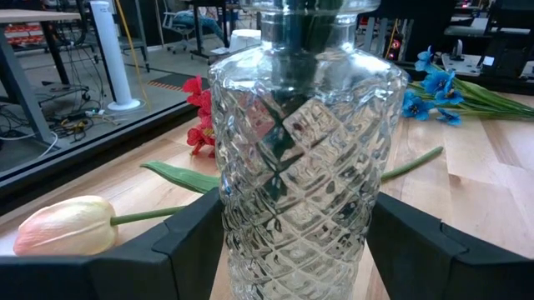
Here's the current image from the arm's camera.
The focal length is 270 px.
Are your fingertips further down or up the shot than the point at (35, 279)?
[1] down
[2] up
2
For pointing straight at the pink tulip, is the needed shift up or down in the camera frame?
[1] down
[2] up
1
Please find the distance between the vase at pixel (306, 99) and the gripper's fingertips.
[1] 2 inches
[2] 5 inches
1
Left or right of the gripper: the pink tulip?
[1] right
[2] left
2
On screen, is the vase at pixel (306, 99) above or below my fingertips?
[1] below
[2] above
2
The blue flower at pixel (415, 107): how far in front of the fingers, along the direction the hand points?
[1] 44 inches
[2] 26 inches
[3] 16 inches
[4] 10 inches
4
